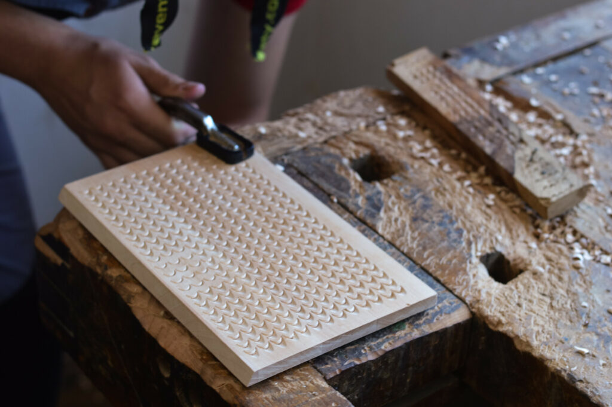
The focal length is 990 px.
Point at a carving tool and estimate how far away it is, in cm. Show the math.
Pixel: (210, 131)
Opposite edges: (162, 97), (248, 157)
Size in the image = √((248 - 162)² + (157 - 97)²) = 105 px
Physical size ≈ 8.5 cm
Depth = focal length · physical size / size in the image = 990 · 8.5 / 105 = 80.1 cm
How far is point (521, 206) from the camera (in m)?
0.82
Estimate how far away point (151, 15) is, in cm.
80.7
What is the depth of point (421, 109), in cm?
92.0
